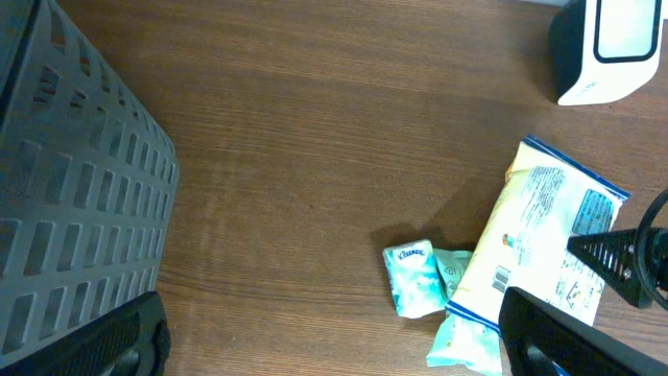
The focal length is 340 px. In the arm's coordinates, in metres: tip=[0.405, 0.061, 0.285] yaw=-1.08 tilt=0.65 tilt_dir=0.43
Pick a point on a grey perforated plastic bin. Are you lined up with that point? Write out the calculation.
Grey perforated plastic bin: pixel (89, 165)
Going straight down, the gripper lands at: (323, 268)
Error right in the picture ≈ -0.148 m
Error up in the picture ≈ 0.068 m
Picture right, in the arm's axes = (cos(yaw), sin(yaw)) = (cos(-1.08), sin(-1.08)) = (0.471, -0.882)
Picture up, in the arm's axes = (-sin(yaw), cos(yaw)) = (0.882, 0.471)
Move = error right × picture right + error up × picture up = -0.148 × (0.471, -0.882) + 0.068 × (0.882, 0.471) = (-0.010, 0.163) m
Goal = tip + move = (0.405, 0.061) + (-0.010, 0.163) = (0.395, 0.224) m
Distance to move = √((-0.010)² + 0.163²) = 0.163 m
Lined up (within 0.02 m)? 0.163 ≥ 0.02, so no
